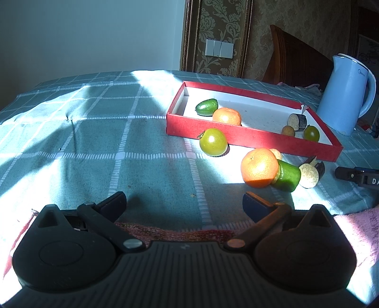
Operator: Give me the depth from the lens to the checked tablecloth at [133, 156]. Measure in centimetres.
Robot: 20.9
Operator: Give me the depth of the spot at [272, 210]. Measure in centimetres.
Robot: 9.3
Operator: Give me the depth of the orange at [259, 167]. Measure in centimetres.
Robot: 16.5
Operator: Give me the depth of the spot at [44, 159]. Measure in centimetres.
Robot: 18.3
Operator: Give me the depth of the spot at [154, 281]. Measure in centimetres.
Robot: 4.1
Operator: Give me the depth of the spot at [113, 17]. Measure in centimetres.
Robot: 58.5
